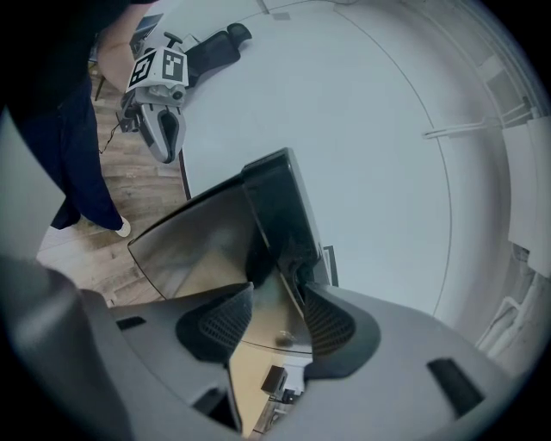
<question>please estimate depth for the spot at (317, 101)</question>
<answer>65.8cm</answer>
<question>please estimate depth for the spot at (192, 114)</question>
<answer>100.1cm</answer>
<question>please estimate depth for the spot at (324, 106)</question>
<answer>65.3cm</answer>
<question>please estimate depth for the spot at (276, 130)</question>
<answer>78.5cm</answer>
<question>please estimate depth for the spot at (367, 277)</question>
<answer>77.2cm</answer>
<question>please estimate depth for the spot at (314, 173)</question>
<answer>76.4cm</answer>
